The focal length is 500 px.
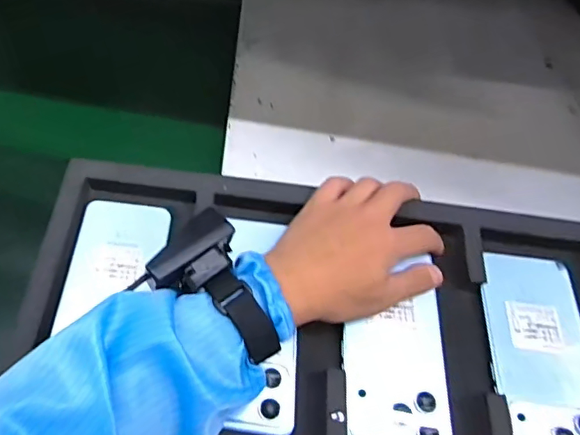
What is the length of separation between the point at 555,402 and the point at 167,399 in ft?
0.94

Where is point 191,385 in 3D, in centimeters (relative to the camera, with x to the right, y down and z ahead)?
(-6.0, 9.8, 30.4)

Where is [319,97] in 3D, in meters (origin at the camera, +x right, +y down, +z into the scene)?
(0.035, -0.161, 0.670)

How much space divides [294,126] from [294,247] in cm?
27.0

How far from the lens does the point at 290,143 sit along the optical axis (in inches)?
24.07

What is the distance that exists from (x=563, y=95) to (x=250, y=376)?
0.59 meters

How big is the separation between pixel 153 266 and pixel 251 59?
43.1 cm

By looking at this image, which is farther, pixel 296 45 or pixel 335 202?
pixel 296 45

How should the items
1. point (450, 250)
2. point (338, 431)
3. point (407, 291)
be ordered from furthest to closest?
point (450, 250)
point (407, 291)
point (338, 431)

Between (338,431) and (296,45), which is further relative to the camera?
(296,45)

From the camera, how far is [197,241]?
1.170 ft

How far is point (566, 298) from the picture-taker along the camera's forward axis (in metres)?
0.46

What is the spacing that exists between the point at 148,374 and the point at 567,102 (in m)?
0.65

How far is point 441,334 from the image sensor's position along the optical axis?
1.436 feet

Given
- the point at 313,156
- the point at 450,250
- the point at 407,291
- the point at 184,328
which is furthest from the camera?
the point at 313,156

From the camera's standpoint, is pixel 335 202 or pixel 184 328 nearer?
pixel 184 328

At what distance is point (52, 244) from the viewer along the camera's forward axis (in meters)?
0.38

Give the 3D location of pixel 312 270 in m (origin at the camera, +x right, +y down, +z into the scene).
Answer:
(0.013, 0.037, 0.385)

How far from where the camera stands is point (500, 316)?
44.8 cm

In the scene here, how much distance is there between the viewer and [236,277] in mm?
357

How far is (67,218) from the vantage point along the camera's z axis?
39.5 cm

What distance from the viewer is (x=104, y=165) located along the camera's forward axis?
42.8 centimetres

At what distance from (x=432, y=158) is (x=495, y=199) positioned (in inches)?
3.09
